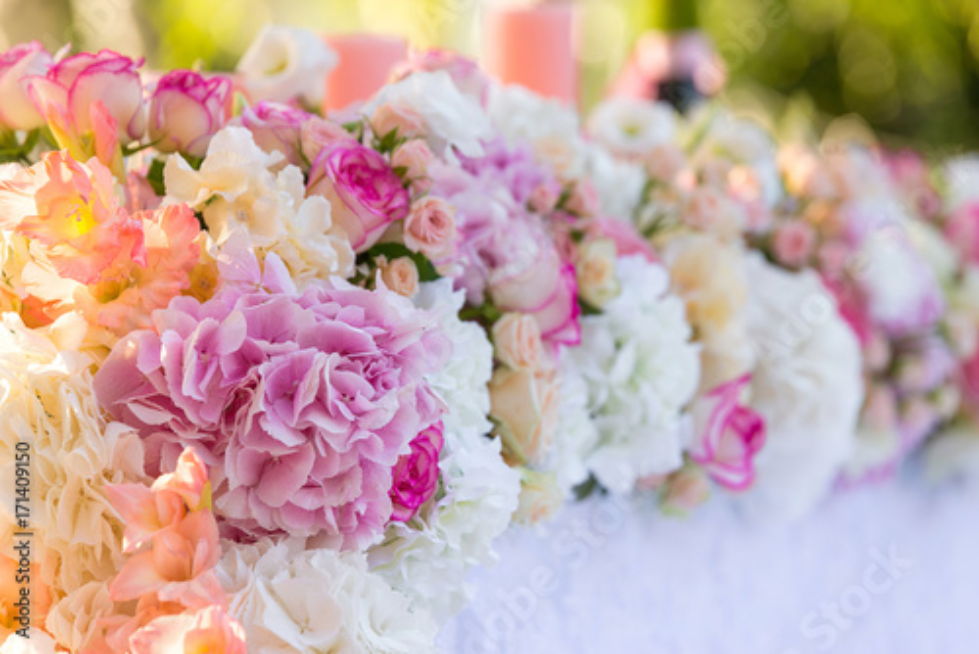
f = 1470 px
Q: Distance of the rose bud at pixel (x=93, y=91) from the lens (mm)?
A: 706
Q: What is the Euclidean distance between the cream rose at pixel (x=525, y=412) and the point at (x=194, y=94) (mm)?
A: 238
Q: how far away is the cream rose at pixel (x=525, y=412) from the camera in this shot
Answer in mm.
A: 788
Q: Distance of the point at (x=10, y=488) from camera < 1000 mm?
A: yes
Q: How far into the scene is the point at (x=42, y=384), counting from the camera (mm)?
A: 651
